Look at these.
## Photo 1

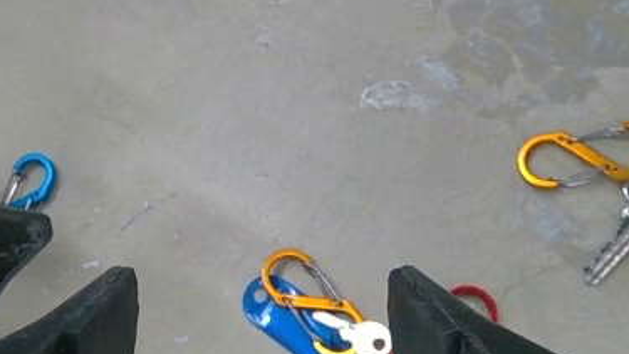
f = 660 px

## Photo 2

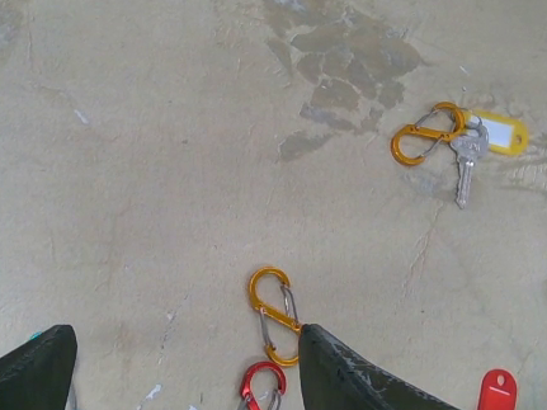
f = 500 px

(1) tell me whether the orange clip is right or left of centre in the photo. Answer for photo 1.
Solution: right
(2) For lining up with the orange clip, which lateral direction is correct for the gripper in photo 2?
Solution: right
